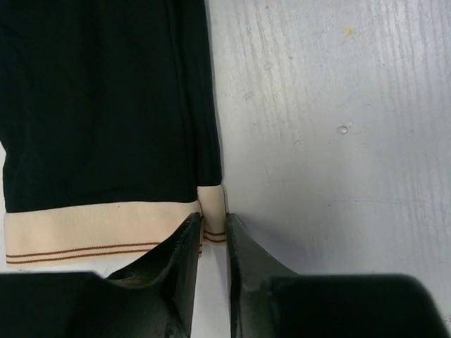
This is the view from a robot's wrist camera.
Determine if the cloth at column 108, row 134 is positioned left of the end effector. Yep
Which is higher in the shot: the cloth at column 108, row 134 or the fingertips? The cloth at column 108, row 134
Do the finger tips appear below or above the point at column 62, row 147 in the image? Below
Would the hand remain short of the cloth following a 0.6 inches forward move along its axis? Yep
